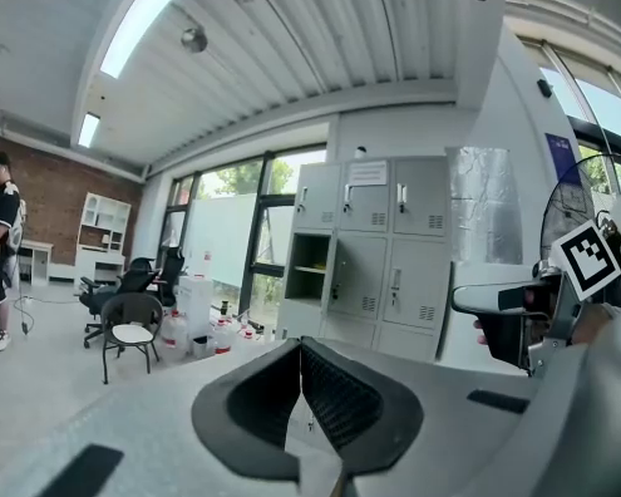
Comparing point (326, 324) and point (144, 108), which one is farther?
point (144, 108)

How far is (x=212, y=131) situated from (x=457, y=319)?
130.32 inches

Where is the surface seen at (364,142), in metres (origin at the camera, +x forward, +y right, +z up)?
(1.550, 0.494, 0.942)

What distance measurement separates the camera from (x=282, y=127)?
191.0cm

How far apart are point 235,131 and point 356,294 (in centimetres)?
239.0

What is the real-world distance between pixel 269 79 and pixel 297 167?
1.004m

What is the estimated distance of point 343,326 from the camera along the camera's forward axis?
0.985 meters

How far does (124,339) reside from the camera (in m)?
0.964

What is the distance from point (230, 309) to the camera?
6.545 feet

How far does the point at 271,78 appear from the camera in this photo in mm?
1455

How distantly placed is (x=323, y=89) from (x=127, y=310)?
281.2 centimetres

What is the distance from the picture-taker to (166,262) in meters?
2.275

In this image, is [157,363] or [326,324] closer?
[326,324]

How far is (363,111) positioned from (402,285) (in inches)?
65.23

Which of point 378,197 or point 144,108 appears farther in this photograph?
point 144,108

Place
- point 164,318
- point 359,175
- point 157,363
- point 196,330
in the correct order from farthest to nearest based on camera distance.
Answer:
point 196,330, point 164,318, point 157,363, point 359,175

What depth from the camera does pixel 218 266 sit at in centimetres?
251.4

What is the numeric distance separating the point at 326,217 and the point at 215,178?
2.595 metres

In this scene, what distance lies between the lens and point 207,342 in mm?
1674

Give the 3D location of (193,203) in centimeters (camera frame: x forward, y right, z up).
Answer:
(295.1, -205.4, 79.3)

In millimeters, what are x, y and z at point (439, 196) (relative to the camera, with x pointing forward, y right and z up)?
(870, 666, 263)

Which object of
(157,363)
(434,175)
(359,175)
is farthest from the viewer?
(157,363)

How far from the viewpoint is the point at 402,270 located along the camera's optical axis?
908mm
